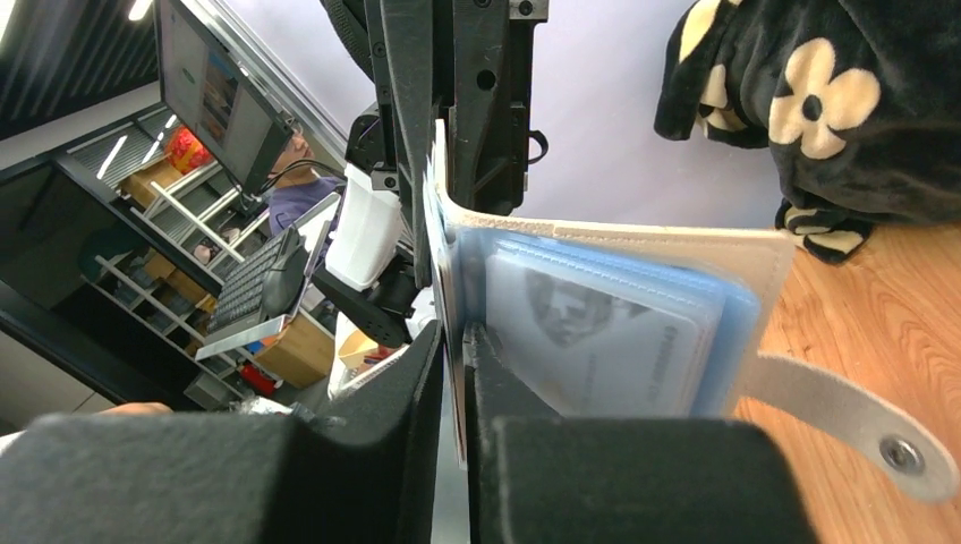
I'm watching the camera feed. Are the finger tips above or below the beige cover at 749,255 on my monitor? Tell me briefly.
The finger tips appear below the beige cover at 749,255 in the picture.
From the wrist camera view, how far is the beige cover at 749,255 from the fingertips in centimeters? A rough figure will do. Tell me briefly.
Distance from the fingertips to the beige cover at 749,255: 8cm.
